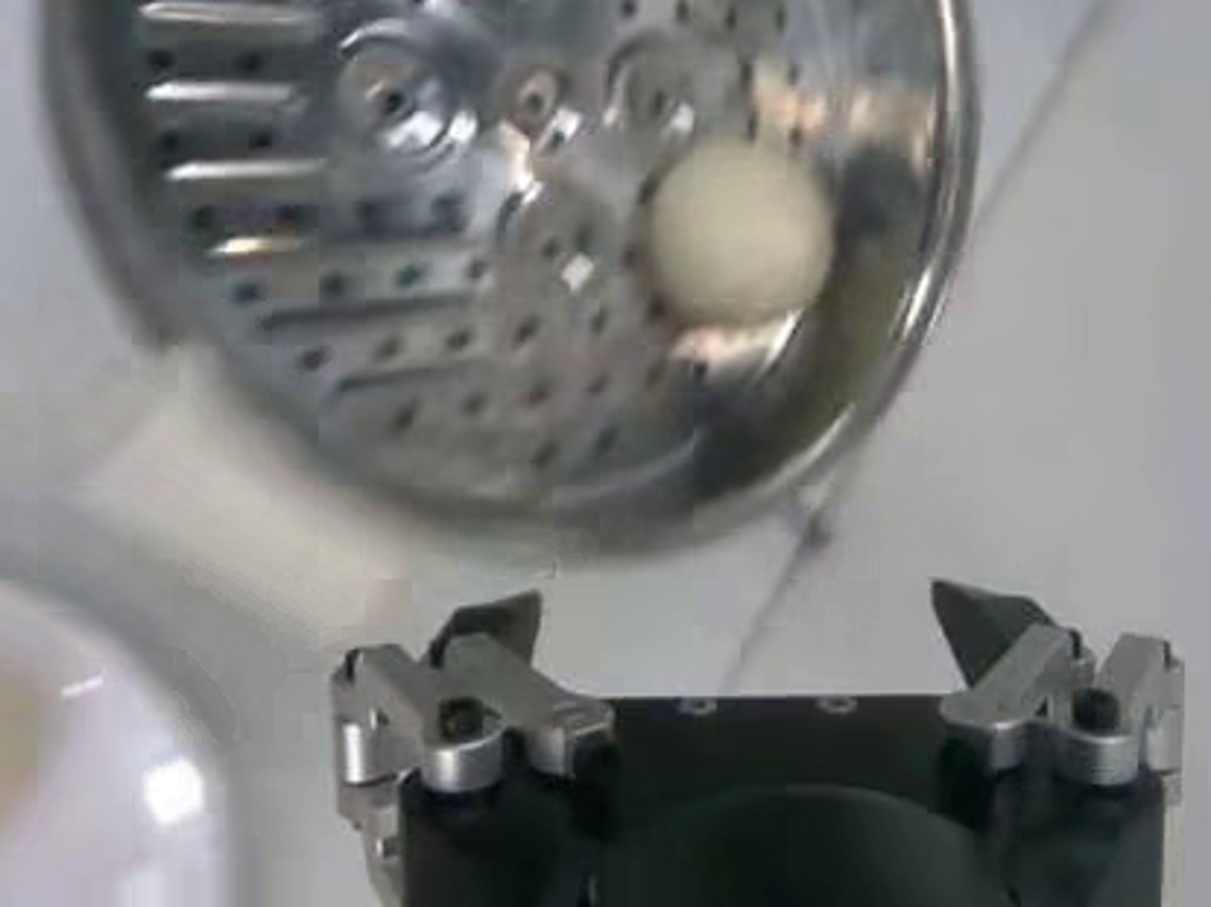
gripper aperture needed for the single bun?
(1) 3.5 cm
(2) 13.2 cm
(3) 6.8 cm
(3)
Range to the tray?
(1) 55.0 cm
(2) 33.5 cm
(2)
